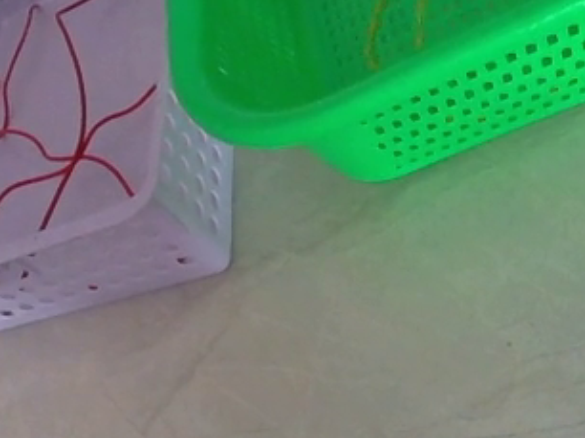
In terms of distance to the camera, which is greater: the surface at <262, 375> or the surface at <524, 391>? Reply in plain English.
The surface at <262, 375>, by depth.
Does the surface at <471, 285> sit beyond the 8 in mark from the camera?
yes
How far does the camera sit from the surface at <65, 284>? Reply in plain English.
Somewhere near 14.6 in.
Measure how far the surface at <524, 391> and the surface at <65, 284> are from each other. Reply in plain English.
~8.6 in
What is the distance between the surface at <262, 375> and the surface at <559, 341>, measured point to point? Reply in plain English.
Somewhere around 4.9 in.
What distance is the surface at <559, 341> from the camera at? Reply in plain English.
Somewhere near 11.4 in.
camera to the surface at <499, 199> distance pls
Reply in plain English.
Roughly 13.0 in.
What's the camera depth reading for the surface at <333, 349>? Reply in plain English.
Looks like 13.0 in.
